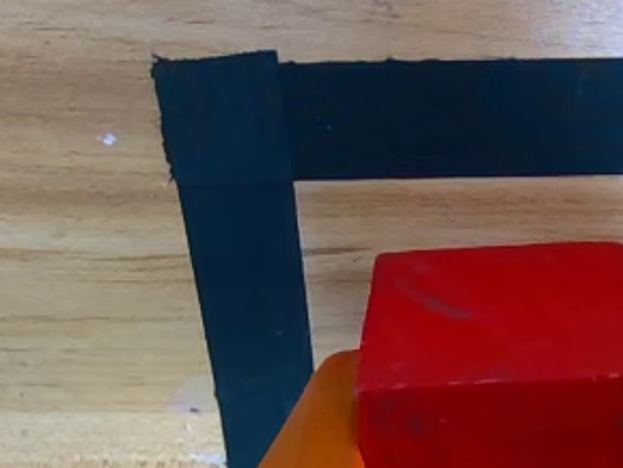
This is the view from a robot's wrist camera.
Query: which one is more distant the spot at pixel (160, 266) or the spot at pixel (520, 115)
Result: spot at pixel (160, 266)
Query: Now find how far the spot at pixel (285, 298) is from the spot at pixel (540, 54). Report lengths in inches. Number only.
Result: 2.5
Query: What distance separates the spot at pixel (587, 18) from the camera? Report lengths in inches. Number only.
Result: 5.1
Query: How far do you reckon the spot at pixel (16, 7) is from the spot at pixel (184, 83)? Report lengths in inches. Number only.
Result: 1.0
Query: what depth is the spot at pixel (540, 54) at
Report lengths in inches. Number only.
Result: 5.3
Query: distance from camera to the spot at pixel (184, 83)? Report lengths in inches. Number only.
Result: 5.7
Query: How far away does the spot at pixel (16, 7) sit from the point where this was shot? Report lengths in inches. Number only.
Result: 5.6
Query: Between the spot at pixel (160, 266) and the spot at pixel (520, 115), how far is it? Report lengths in inches. Number only.
Result: 2.7
